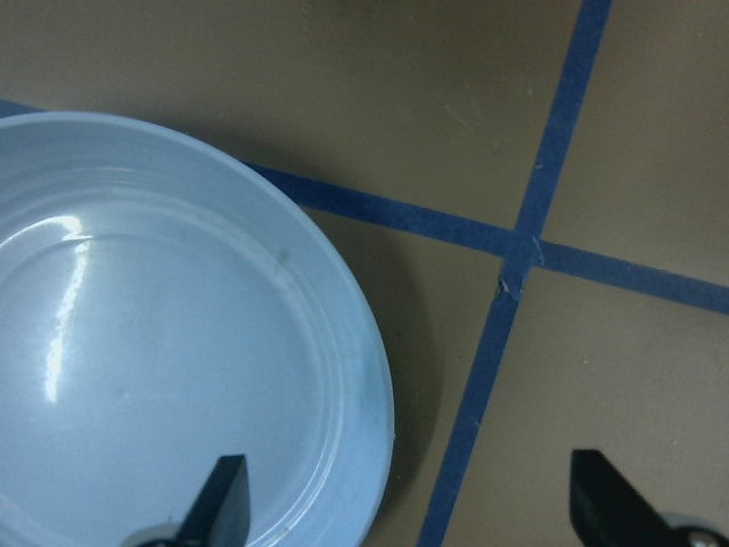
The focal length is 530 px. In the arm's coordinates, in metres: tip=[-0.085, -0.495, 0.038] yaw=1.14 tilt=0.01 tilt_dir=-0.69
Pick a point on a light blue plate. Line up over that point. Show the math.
Light blue plate: at (186, 324)
Spot straight below the gripper: (398, 412)
Error right in the picture ≈ -0.076 m
Error up in the picture ≈ 0.037 m
Picture right, in the arm's axes = (cos(yaw), sin(yaw)) = (cos(1.14), sin(1.14)) = (0.418, 0.909)
Picture up, in the arm's axes = (-sin(yaw), cos(yaw)) = (-0.909, 0.418)
Move = error right * picture right + error up * picture up = -0.076 * (0.418, 0.909) + 0.037 * (-0.909, 0.418) = (-0.065, -0.054) m
Goal = tip + move = (-0.085, -0.495) + (-0.065, -0.054) = (-0.150, -0.549) m
Distance to move = sqrt((-0.065)^2 + (-0.054)^2) = 0.085 m
Already lined up (within 0.02 m)? 0.085 >= 0.02, so no
